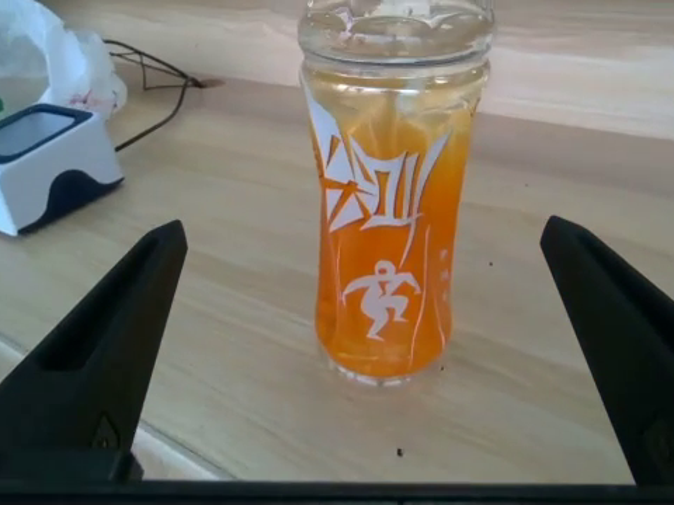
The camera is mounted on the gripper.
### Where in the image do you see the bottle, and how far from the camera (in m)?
x=388, y=211, 0.169 meters

